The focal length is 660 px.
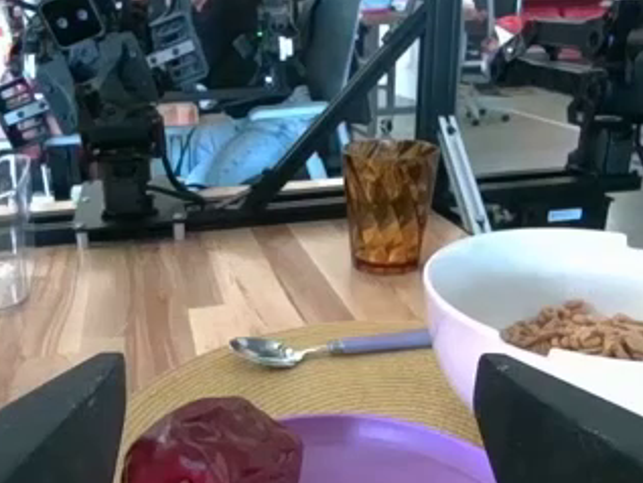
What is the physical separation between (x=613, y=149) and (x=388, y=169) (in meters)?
0.378

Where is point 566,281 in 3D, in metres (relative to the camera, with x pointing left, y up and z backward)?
(-0.164, -0.027, -0.464)

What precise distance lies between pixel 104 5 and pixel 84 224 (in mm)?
258

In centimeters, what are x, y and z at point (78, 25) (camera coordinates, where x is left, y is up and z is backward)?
(20.7, 18.3, -54.5)

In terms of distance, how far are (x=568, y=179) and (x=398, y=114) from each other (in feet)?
0.781

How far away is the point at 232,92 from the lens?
1.884m

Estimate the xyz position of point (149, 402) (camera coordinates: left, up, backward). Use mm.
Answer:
(114, -106, -419)

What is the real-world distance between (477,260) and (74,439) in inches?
15.30

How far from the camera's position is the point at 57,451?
2.84 inches

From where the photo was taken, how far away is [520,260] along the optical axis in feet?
1.500

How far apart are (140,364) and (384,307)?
21.1cm

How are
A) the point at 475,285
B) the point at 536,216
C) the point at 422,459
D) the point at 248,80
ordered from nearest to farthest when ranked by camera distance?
1. the point at 422,459
2. the point at 475,285
3. the point at 536,216
4. the point at 248,80

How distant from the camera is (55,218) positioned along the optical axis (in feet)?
2.482

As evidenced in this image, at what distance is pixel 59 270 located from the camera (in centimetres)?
64.7

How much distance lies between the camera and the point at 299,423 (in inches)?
14.19

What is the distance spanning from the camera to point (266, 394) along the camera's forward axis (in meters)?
0.432

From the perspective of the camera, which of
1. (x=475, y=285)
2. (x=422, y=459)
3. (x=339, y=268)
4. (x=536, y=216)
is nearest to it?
(x=422, y=459)

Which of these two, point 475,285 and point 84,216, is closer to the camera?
point 475,285

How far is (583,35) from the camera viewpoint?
865mm

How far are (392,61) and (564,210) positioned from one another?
295mm

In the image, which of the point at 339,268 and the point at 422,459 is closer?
the point at 422,459

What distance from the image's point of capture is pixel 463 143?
78.4 centimetres

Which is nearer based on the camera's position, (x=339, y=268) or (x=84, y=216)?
(x=339, y=268)
